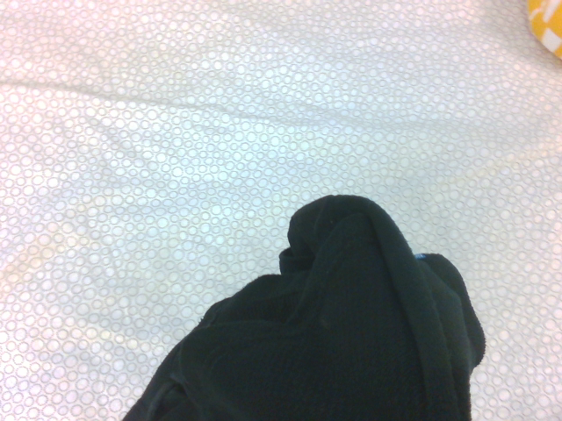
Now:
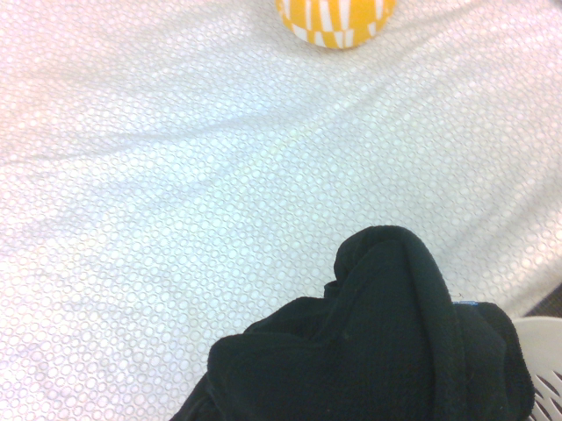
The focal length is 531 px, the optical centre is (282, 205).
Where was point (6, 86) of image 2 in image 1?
[195, 14]
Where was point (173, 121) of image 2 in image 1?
[369, 104]
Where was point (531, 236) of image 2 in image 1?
out of view
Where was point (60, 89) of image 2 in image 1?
[252, 34]
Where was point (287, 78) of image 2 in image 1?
[512, 87]
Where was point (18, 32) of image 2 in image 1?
out of view
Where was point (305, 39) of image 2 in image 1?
[551, 48]
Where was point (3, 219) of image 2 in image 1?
[167, 167]
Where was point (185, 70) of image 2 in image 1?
[395, 47]
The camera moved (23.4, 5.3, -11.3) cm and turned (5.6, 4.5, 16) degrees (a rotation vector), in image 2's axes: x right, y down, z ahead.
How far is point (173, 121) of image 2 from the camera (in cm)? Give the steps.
Same point in image 1: (369, 104)
Lens distortion: small
With the camera's turn undone = (369, 104) rotated by (-5.6, -4.5, -16) degrees = (303, 143)
Shift in x = 303 - 173 = 130 px
Pixels from centre = 303 - 282 = 21 px
Depth = (focal length · move right - pixels from centre · move ahead) / shift = (531 · 23.4 - 21 · (-11.3)) / 130 = (12425.4 - (-237.3)) / 130 = 12662.7 / 130 = 97.4 cm
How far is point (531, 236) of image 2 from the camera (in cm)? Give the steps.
Same point in image 1: out of view, so can't triangulate
Depth by eye ≈ 85.3 cm
